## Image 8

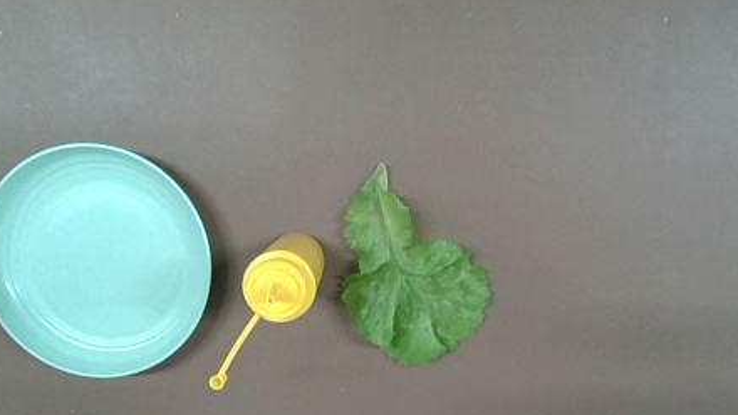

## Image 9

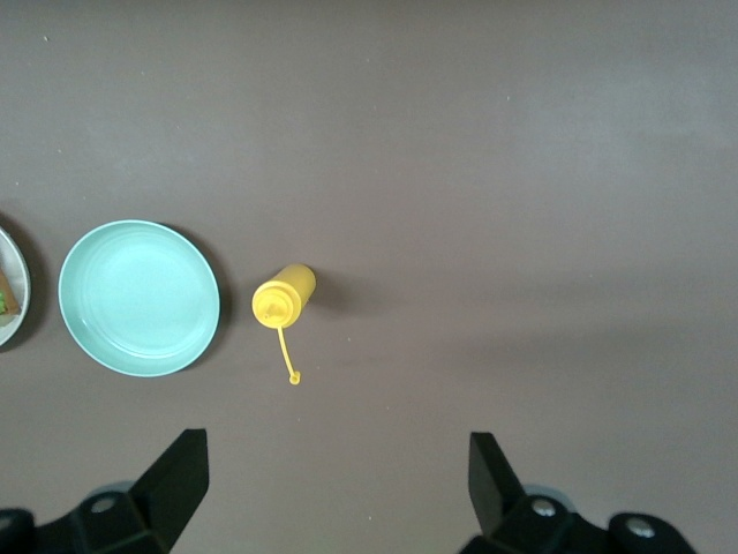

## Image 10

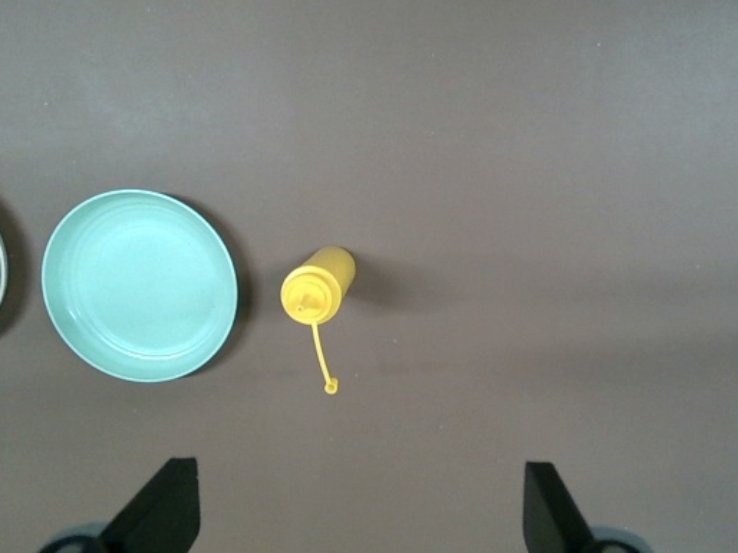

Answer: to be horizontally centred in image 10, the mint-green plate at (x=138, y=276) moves right.
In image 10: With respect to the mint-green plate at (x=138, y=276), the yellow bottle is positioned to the right in the frame.
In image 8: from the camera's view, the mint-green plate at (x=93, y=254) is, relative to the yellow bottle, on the left.
